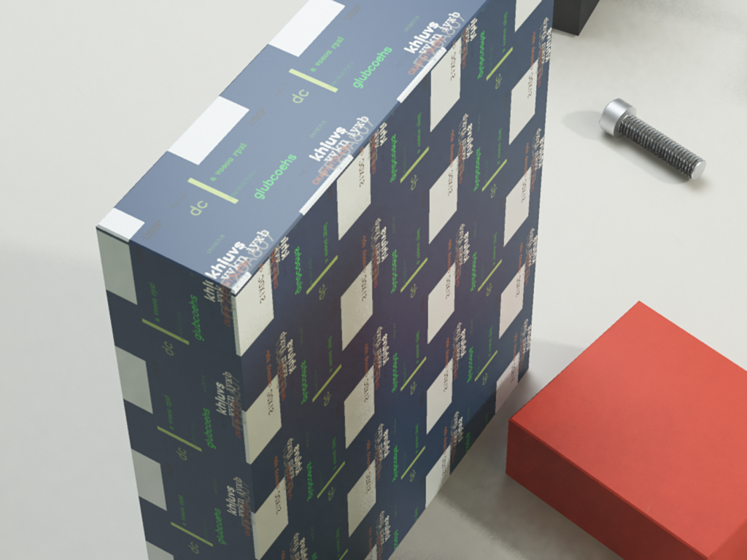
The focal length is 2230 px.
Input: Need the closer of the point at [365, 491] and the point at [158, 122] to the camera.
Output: the point at [365, 491]
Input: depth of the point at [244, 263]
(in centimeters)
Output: approx. 73.9 cm
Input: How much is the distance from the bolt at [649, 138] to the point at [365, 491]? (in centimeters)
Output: approx. 30.5 cm
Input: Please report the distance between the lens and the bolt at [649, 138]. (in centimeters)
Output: approx. 114.3 cm
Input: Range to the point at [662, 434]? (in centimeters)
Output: approx. 98.4 cm
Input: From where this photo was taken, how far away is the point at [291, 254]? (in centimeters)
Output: approx. 75.9 cm
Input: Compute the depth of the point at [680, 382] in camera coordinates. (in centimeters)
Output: approx. 100.2 cm
